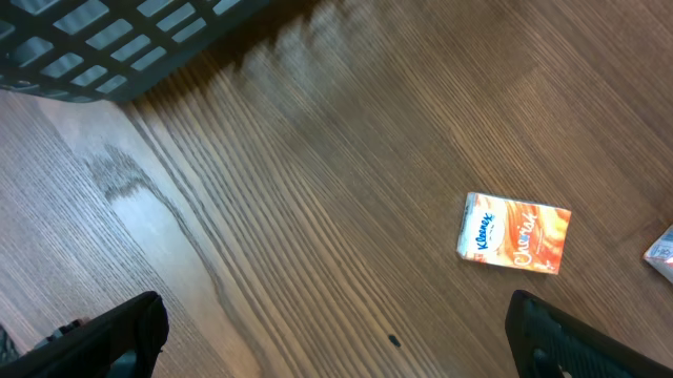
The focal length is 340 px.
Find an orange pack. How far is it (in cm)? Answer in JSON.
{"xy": [512, 231], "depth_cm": 25.6}
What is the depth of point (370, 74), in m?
0.293
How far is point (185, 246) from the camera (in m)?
0.295
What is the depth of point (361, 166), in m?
0.291
